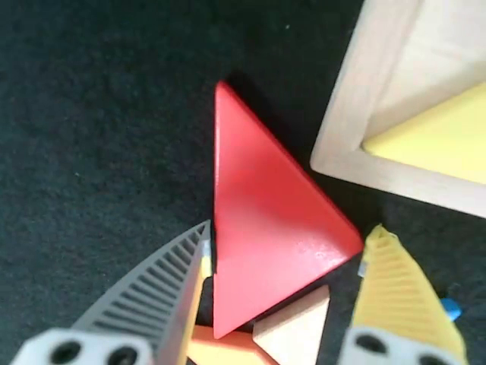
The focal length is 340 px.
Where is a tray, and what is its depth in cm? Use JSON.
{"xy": [342, 145], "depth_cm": 9.6}
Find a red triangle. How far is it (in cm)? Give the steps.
Location: (258, 214)
Opposite edges: (213, 210), (339, 211)
Size in pixels = sqrt((339 - 213)^2 + (211 - 210)^2) = 126 px
Real size ≈ 3.9 cm
Distance from the camera = focal length * real size / size in pixels = 340 * 3.9 / 126 = 10.5 cm
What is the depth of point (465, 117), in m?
0.09
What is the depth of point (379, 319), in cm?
8.1
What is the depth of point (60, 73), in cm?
10.3
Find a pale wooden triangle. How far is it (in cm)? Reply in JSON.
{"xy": [296, 328], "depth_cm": 12.5}
